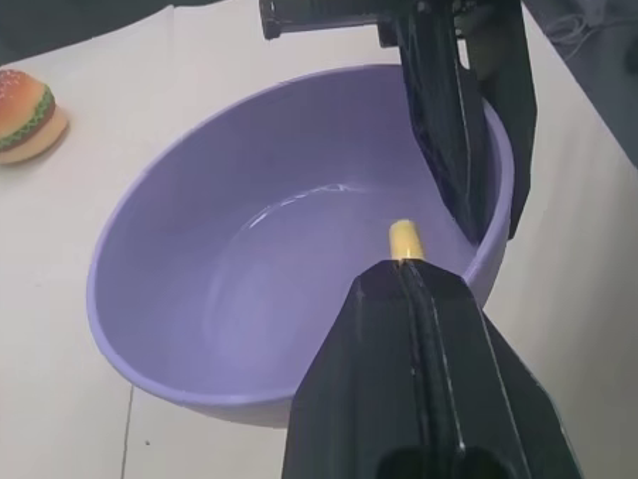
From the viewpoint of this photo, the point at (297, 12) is 8 in away.
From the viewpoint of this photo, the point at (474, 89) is 6 in away.
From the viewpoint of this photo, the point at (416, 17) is 7 in away.
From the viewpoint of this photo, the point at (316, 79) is 8 in away.
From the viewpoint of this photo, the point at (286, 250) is 8 in away.
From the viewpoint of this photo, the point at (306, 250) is 8 in away.
